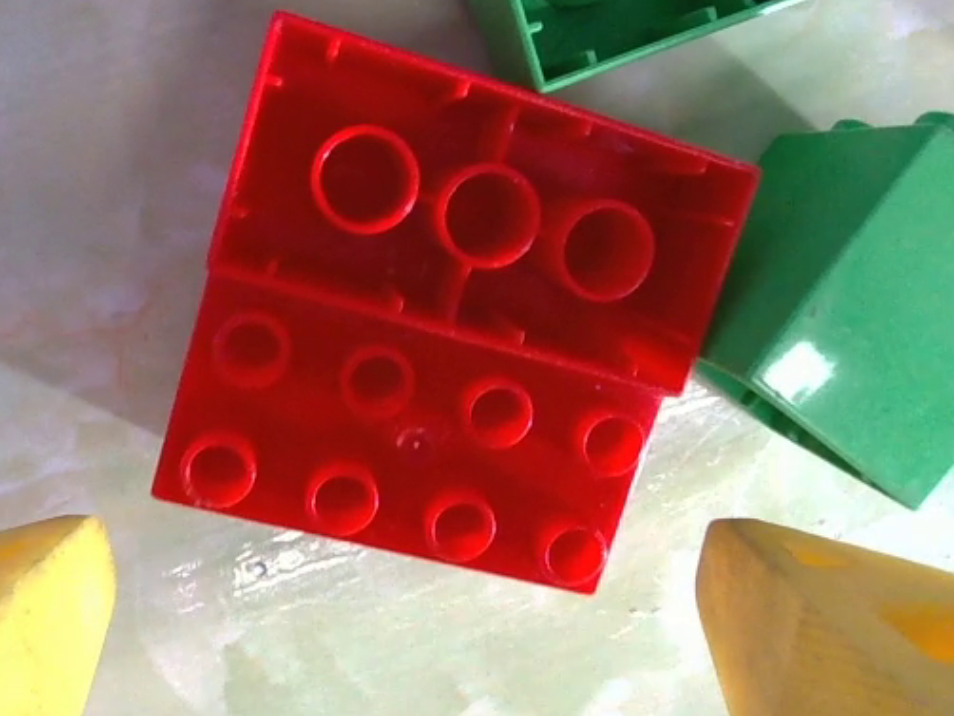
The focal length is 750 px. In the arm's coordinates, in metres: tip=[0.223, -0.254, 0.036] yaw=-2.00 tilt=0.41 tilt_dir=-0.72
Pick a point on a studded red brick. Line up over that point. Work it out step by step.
Studded red brick: pixel (396, 458)
Spot straight below the gripper: (400, 494)
Error right in the picture ≈ 0.000 m
Error up in the picture ≈ 0.005 m
Picture right, in the arm's axes = (cos(yaw), sin(yaw)) = (cos(-2.00), sin(-2.00)) = (-0.416, -0.909)
Picture up, in the arm's axes = (-sin(yaw), cos(yaw)) = (0.909, -0.416)
Move = error right · picture right + error up · picture up = 0.000 · (-0.416, -0.909) + 0.005 · (0.909, -0.416) = (0.005, -0.002) m
Target = tip + move = (0.223, -0.254) + (0.005, -0.002) = (0.228, -0.256) m
Distance to move = √(0.005² + (-0.002)²) = 0.005 m
Lined up before the move (within 0.02 m)? 0.005 < 0.02, so yes
